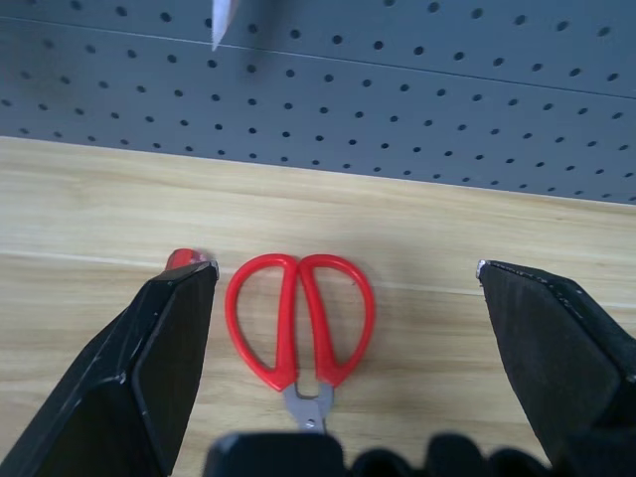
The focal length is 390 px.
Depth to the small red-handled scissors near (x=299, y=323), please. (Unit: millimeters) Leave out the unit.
227
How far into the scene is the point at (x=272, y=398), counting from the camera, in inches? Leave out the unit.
7.9
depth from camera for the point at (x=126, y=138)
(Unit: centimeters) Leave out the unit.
28.1
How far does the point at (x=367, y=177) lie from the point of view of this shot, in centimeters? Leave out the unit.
30.7
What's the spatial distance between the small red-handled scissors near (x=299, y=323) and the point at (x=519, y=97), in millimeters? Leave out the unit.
199
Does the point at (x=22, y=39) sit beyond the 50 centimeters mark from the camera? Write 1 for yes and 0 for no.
0
